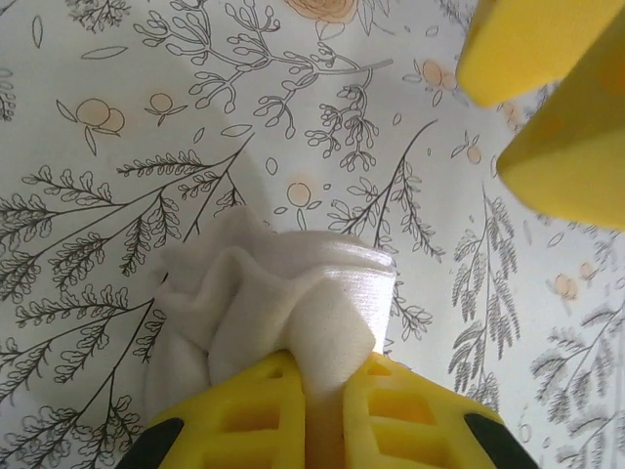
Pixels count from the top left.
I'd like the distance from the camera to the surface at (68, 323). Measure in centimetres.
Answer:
10.2
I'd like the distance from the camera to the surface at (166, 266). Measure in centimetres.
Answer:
11.4
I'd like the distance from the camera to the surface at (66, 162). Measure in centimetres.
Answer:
11.1
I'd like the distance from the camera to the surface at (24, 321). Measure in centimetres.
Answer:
9.9
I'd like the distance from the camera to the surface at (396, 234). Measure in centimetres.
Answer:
14.8
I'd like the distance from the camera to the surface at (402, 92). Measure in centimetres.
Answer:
16.6
